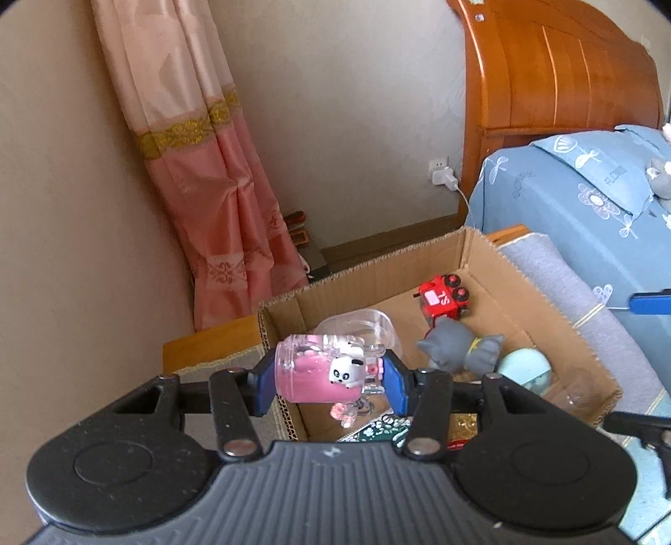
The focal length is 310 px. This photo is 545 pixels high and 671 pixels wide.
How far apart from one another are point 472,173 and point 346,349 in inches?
39.49

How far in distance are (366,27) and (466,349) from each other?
89.1 cm

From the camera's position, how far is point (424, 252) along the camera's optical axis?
32.4cm

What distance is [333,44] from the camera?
689mm

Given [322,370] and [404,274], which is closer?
[322,370]

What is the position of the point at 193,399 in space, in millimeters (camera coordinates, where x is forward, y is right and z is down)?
(91, -46, 39)

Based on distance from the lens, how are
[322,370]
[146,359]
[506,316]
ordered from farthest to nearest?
[146,359]
[506,316]
[322,370]

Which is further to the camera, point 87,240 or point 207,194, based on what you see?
point 207,194

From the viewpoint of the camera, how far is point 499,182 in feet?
2.66

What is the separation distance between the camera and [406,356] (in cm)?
29.6

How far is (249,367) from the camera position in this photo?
12.58 inches

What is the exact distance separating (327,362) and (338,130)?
2.944 feet

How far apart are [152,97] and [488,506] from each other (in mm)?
594

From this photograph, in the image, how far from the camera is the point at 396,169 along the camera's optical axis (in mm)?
1027

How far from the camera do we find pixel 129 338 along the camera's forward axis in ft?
1.19

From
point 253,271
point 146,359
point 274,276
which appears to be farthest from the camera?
point 274,276

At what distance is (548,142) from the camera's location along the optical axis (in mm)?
764

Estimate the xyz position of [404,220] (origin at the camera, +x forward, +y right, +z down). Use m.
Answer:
(1.185, 0.280, -0.240)

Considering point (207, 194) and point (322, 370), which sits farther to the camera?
point (207, 194)

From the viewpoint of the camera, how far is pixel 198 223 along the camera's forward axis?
0.62 metres

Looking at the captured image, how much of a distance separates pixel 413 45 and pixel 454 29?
0.17 m

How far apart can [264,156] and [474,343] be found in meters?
0.82

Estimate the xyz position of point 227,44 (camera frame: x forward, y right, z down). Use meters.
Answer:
(0.611, -0.275, -0.626)
